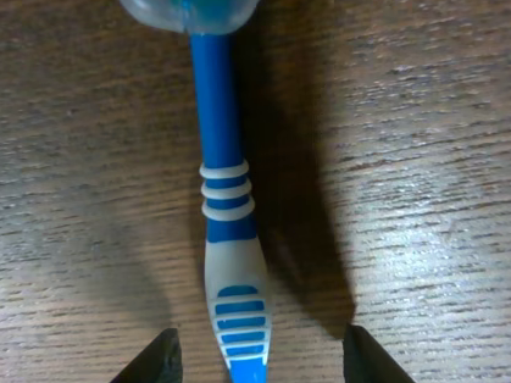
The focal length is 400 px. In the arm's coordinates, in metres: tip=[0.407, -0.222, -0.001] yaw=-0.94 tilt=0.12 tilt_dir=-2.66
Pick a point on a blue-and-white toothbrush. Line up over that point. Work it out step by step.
Blue-and-white toothbrush: at (220, 170)
Spot straight below the gripper: (251, 349)
Offset right in the picture ≈ -0.005 m
Offset up in the picture ≈ 0.048 m
Picture right, in the arm's axes = (cos(yaw), sin(yaw)) = (cos(-0.94), sin(-0.94)) = (0.590, -0.808)
Picture up, in the arm's axes = (-sin(yaw), cos(yaw)) = (0.808, 0.590)
Move = offset right × picture right + offset up × picture up = -0.005 × (0.590, -0.808) + 0.048 × (0.808, 0.590) = (0.036, 0.032) m
Target = tip + move = (0.407, -0.222) + (0.036, 0.032) = (0.443, -0.190) m
Distance to move = √(0.036² + 0.032²) = 0.048 m
Lined up to begin with (within 0.02 m)? 0.048 ≥ 0.02, so no
